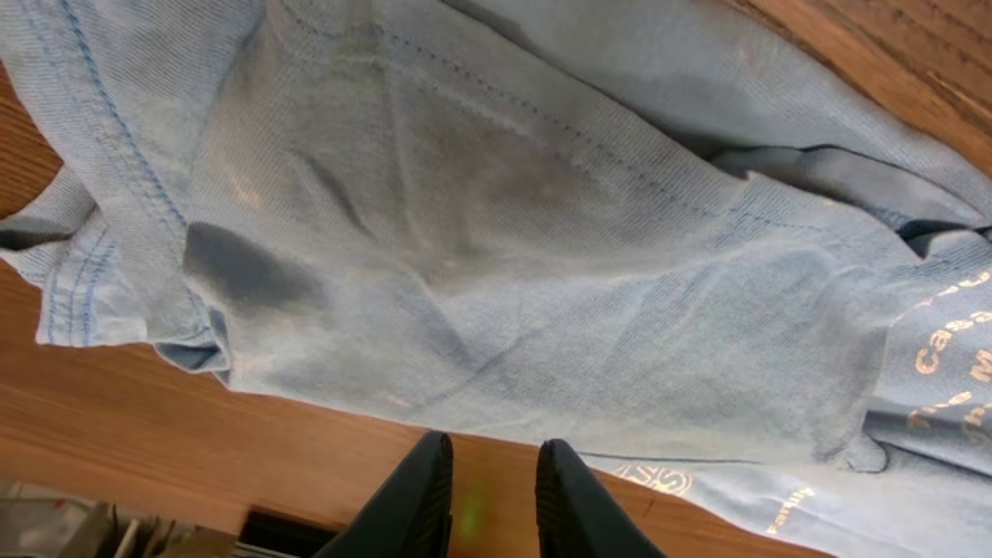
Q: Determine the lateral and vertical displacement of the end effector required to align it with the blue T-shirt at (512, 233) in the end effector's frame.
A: 0.2 in right, 1.1 in up
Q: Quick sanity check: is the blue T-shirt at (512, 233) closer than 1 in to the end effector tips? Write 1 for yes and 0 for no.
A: 0
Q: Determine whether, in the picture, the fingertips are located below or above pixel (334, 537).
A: above
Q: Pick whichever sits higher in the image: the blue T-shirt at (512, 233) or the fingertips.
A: the blue T-shirt at (512, 233)
